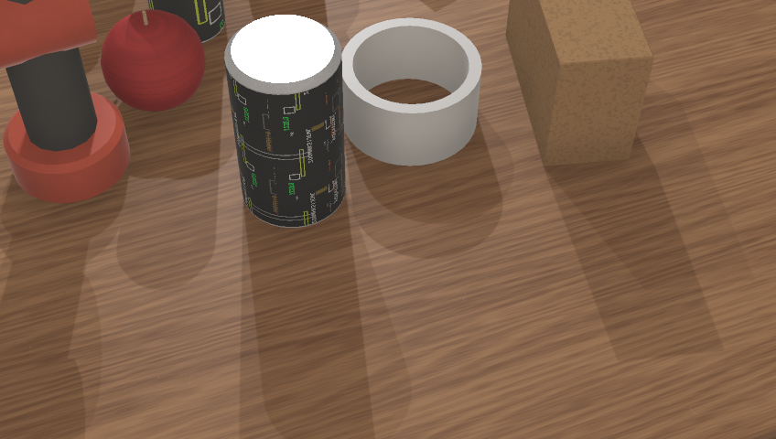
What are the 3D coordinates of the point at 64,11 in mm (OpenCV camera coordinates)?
(-178, -115, 623)

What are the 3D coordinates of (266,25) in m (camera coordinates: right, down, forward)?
(-0.069, -0.111, 0.645)

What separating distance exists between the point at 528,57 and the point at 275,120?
0.209m

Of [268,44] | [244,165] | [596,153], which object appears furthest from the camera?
[596,153]

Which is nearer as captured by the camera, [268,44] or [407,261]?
[268,44]

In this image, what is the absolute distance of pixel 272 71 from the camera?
0.620 meters

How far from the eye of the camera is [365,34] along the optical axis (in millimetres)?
754

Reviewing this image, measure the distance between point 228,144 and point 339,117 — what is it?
0.122 metres

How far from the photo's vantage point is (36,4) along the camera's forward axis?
616 mm

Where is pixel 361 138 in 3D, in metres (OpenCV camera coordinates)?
(-0.018, -0.053, 0.741)

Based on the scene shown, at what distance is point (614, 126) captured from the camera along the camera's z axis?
0.721 metres

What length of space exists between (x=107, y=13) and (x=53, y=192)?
19.2 centimetres

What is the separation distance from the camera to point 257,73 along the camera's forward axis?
619 millimetres

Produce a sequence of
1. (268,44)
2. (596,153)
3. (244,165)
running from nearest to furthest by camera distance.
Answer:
(268,44) < (244,165) < (596,153)

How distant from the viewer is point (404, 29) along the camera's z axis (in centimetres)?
76.2

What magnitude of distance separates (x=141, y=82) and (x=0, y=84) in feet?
0.414

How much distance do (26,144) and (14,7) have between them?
0.115m

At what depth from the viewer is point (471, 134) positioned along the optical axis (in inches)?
29.83

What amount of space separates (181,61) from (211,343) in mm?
196

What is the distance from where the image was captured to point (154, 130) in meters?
0.761

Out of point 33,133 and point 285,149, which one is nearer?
point 285,149

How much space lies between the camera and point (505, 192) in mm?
727
